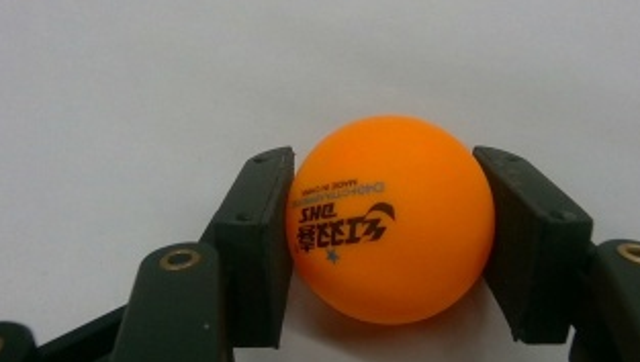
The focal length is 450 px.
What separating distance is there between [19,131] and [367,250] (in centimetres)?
10.9

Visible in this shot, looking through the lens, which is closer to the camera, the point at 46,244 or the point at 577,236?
the point at 577,236

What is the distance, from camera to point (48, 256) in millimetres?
106

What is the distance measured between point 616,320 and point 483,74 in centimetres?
8.7

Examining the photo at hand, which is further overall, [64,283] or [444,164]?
[64,283]

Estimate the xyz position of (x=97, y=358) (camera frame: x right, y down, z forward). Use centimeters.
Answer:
(-3.3, 2.7, 6.8)

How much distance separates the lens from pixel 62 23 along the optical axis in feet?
0.477

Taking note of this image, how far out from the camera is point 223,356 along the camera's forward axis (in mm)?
54

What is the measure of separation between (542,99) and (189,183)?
9.9cm

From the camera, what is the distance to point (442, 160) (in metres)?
0.068

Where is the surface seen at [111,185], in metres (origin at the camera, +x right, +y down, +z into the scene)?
(-0.052, 0.001, 0.115)

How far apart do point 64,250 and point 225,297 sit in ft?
0.191

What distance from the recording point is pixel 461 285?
0.069 m

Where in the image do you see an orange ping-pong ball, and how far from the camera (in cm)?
(389, 219), 6.2 cm

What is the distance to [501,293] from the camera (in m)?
0.080

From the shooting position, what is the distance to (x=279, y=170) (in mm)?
90

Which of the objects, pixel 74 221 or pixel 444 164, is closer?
pixel 444 164

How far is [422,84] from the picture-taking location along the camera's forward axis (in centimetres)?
12.6
